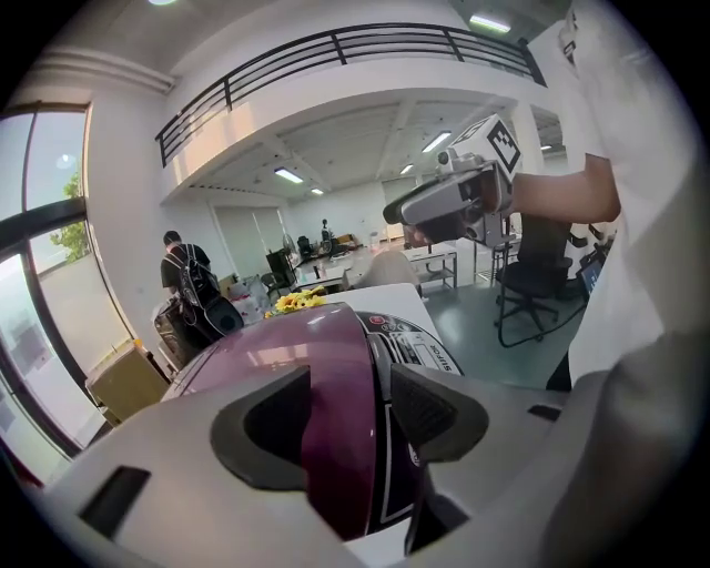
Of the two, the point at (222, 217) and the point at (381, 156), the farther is the point at (381, 156).
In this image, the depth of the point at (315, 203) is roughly 541cm.
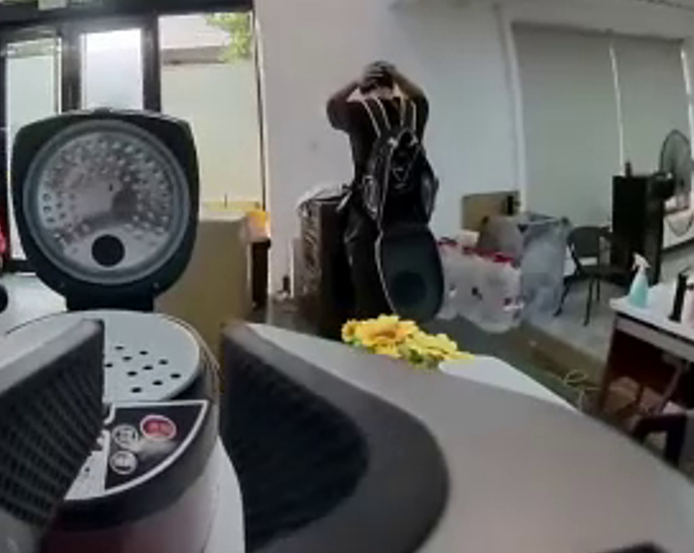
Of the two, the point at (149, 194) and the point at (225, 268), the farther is the point at (225, 268).
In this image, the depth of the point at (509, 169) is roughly 371cm.
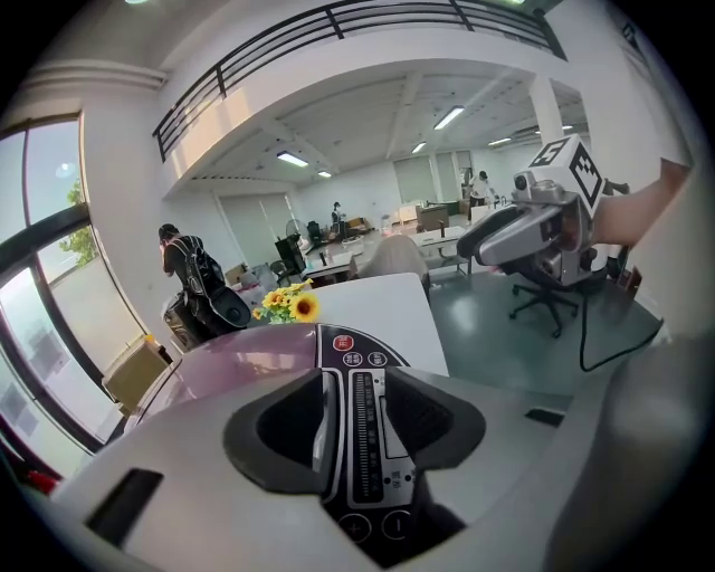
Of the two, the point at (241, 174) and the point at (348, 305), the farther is the point at (241, 174).
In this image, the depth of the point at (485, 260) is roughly 14cm.
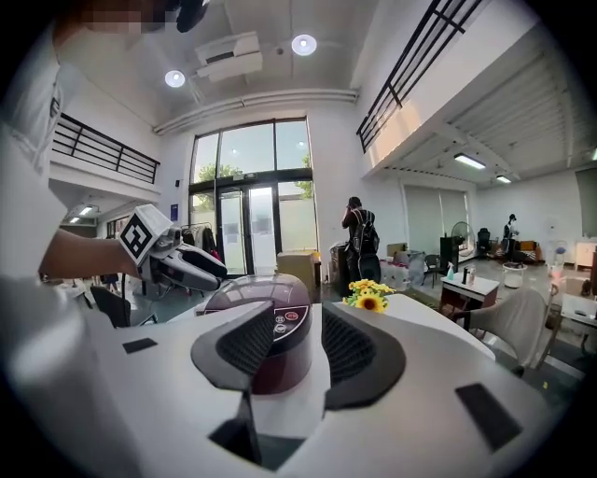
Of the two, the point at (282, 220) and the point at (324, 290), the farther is the point at (282, 220).
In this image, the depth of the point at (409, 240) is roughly 317cm.
